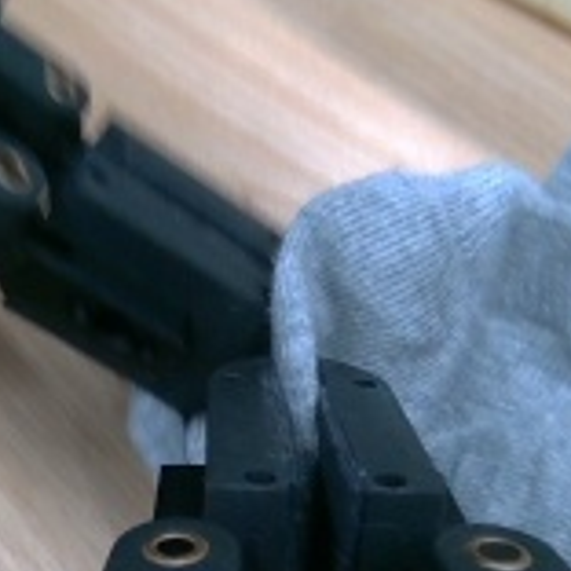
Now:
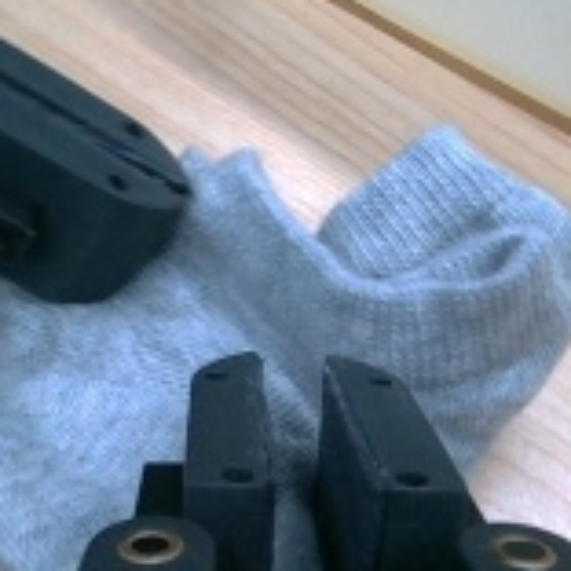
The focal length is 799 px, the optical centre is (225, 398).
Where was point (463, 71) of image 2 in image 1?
out of view
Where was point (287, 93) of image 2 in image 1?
[473, 103]
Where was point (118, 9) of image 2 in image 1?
[290, 13]
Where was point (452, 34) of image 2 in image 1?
out of view
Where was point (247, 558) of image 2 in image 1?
on the gripper
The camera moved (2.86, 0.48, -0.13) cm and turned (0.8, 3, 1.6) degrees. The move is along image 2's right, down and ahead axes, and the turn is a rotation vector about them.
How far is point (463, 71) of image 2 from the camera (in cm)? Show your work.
In image 1: out of view, so can't triangulate
Depth ~ 17.4 cm
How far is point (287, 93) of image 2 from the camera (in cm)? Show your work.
In image 1: (473, 103)
Lens distortion: small
Without the rotation = (473, 103) rotated by (-0.8, -3, -1.6) degrees = (419, 114)
Parallax in x = 419 - 287 = 132 px
Pixels from centre = 419 - 225 = 194 px
Depth = (focal length * move right - pixels from centre * move ahead) / parallax = (799 * 2.86 - 194 * (-0.13)) / 132 = (2285.14 - (-25.22)) / 132 = 2310.36 / 132 = 17.5 cm
